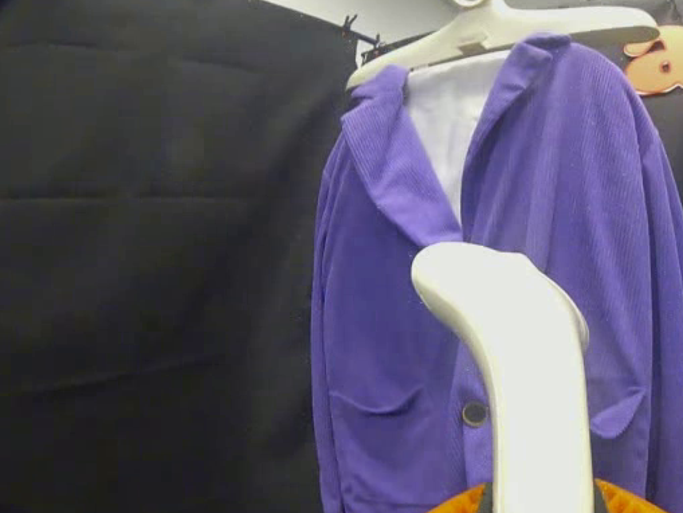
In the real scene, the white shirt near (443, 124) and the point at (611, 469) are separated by three hundred eighty-eight millimetres, point to point.
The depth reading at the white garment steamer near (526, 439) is one hundred four millimetres.
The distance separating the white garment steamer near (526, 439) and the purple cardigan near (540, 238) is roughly two hundred thirty-two millimetres.
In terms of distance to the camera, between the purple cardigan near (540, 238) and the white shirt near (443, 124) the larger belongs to the white shirt.
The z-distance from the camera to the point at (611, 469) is two hundred forty-four millimetres.
